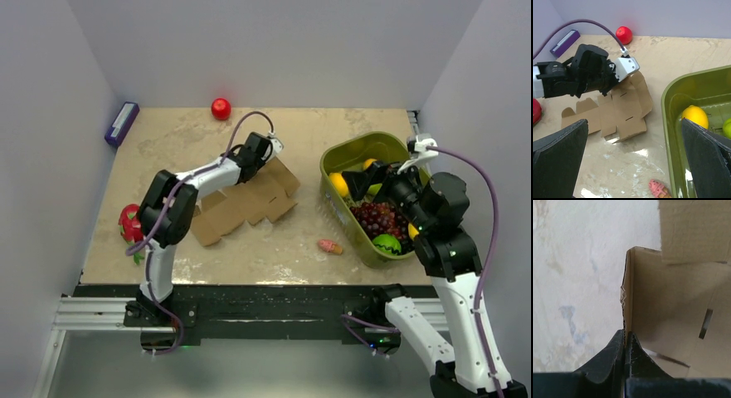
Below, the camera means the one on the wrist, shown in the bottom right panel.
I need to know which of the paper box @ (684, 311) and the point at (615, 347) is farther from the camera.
The paper box @ (684, 311).
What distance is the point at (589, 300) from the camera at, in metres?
0.231 metres.
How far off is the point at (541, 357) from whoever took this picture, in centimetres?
32.6 centimetres.
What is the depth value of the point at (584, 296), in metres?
0.234 metres.
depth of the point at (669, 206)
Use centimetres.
13.2 centimetres.
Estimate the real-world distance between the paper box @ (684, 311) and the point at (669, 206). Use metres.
0.076 metres.
